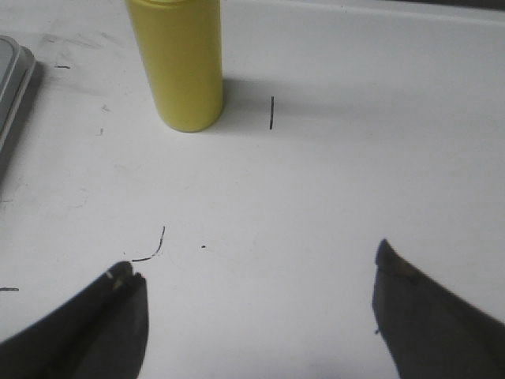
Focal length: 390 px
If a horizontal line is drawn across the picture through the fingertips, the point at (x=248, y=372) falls below it.
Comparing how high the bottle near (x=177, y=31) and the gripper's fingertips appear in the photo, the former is higher.
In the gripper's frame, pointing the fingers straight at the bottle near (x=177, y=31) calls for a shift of 5.0 cm to the left and 7.2 cm up.
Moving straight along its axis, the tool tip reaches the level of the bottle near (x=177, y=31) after 16.4 cm.
